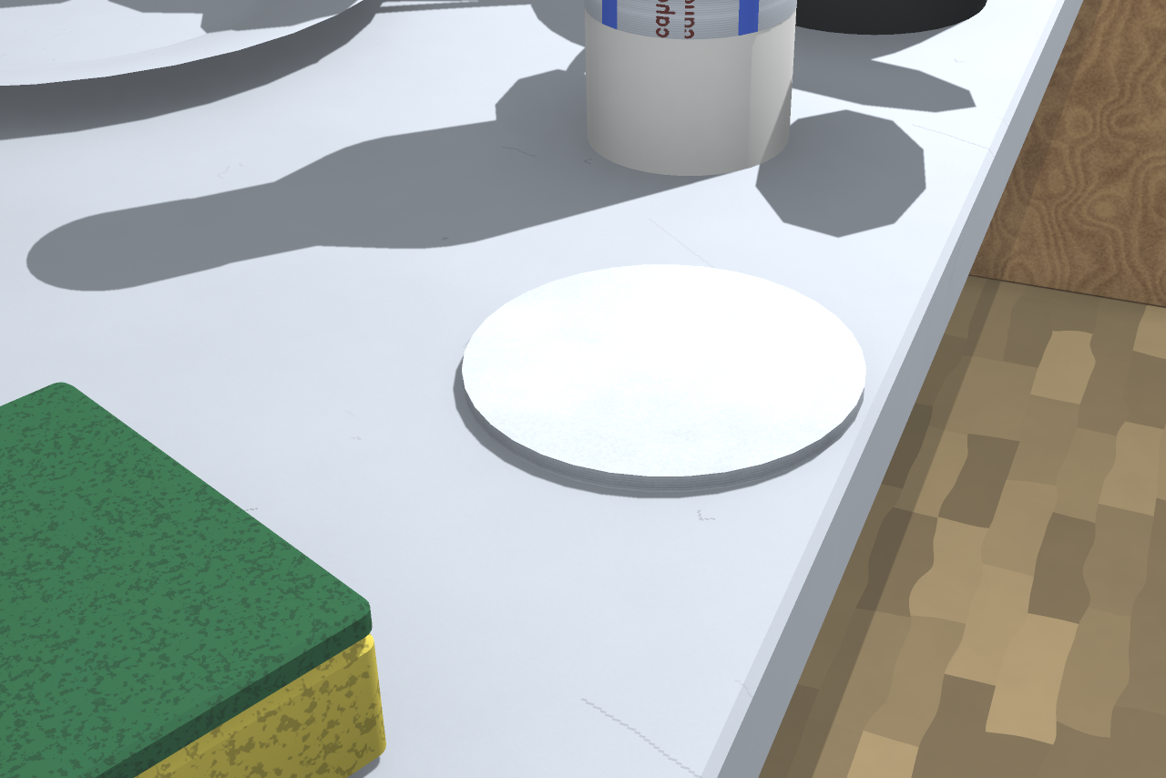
(1) Pick the farther one: the surface at (x=717, y=76) or the coaster at (x=663, y=378).
Solution: the surface at (x=717, y=76)
(2) Is the surface at (x=98, y=20) set back farther from the camera than the surface at (x=20, y=431)? Write 1 for yes and 0 for no.
Solution: 1
(3) The surface at (x=697, y=107) is how far from the camera? Answer in inches. A rough figure will do. Write numbers in words.
Solution: seventeen inches
(4) Which is more close to camera, the surface at (x=559, y=397) or the surface at (x=258, y=741)?
Solution: the surface at (x=258, y=741)
